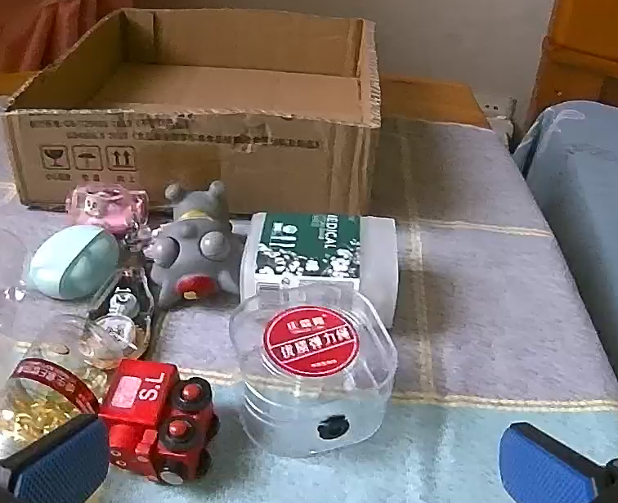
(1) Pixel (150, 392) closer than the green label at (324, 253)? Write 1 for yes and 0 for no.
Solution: 1
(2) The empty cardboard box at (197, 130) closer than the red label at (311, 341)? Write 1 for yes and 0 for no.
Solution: 0
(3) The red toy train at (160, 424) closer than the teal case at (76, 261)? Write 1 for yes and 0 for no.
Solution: 1
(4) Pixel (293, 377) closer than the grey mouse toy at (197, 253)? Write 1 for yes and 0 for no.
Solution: 1
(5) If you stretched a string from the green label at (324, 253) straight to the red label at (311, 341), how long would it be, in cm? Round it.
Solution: It comes to 6 cm.
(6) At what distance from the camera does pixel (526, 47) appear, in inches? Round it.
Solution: Estimated at 40 in.
